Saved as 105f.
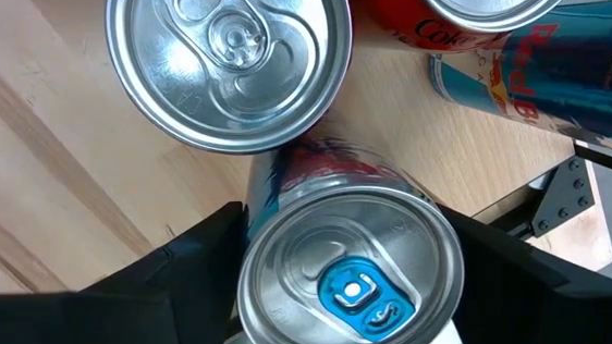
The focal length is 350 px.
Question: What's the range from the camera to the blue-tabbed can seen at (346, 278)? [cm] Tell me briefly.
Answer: Its depth is about 7.9 cm.

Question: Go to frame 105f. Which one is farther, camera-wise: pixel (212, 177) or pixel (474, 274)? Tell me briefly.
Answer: Pixel (212, 177), by depth.

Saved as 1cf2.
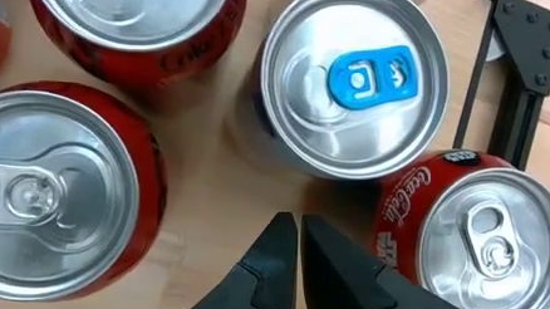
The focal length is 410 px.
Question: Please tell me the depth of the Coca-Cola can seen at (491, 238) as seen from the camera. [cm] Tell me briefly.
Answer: 12.6 cm or so.

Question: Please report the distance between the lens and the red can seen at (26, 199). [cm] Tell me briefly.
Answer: Approximately 10.4 cm.

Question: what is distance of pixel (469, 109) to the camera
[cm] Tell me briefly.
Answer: Estimated at 27.9 cm.

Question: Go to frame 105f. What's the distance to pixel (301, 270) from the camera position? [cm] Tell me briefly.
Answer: I'd say 8.1 cm.

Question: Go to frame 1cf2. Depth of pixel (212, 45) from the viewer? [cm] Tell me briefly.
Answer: Close to 12.2 cm.

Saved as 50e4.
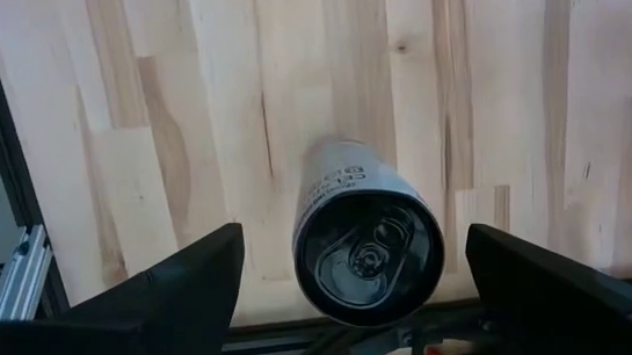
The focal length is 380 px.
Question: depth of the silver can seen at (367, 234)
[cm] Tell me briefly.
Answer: 13.4 cm from the camera.

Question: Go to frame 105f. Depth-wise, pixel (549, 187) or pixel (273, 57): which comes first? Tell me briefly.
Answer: Should be pixel (273, 57).

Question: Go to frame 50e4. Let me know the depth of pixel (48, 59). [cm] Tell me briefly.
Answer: 26.6 cm or so.

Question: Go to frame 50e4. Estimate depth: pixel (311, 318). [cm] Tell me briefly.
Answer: Maybe 31.1 cm.

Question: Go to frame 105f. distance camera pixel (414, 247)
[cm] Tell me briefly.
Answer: About 8.1 cm from the camera.

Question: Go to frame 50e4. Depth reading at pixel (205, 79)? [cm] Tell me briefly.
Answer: It's about 26.9 cm away.

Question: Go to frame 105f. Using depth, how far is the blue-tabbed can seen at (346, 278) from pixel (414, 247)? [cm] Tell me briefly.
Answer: Close to 1.7 cm.

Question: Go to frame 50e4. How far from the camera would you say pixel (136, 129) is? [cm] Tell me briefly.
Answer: About 27.7 cm from the camera.

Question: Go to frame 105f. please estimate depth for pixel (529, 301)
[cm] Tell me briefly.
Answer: Approximately 6.3 cm.

